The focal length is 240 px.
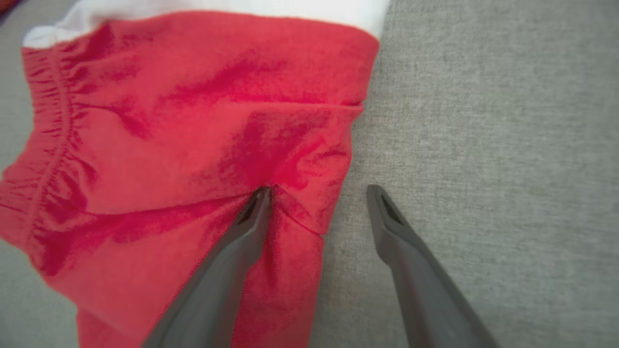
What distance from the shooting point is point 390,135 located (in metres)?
0.104

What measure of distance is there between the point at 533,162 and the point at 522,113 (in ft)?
0.066

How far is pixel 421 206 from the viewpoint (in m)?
0.096

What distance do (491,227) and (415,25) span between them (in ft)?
0.313

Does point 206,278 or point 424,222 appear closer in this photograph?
point 206,278

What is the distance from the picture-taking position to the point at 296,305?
0.098 meters

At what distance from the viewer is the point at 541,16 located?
0.325ft

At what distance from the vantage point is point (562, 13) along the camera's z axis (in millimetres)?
97

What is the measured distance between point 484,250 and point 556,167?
4.2cm

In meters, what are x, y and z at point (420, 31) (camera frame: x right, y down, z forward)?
(0.052, -0.066, 0.110)

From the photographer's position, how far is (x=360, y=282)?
9.7cm

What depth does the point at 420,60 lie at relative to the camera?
0.107 m

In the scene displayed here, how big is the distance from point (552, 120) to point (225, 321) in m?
0.136

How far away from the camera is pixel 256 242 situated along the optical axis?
8.6cm

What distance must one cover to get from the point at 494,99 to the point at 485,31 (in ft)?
0.110

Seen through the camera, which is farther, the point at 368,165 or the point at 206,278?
the point at 368,165

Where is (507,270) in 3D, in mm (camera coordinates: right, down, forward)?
(73, 36, 86)

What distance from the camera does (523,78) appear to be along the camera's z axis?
0.314ft

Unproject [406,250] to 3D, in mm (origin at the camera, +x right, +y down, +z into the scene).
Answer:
(30, 24, 73)

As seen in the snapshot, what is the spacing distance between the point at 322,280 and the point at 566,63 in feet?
0.444
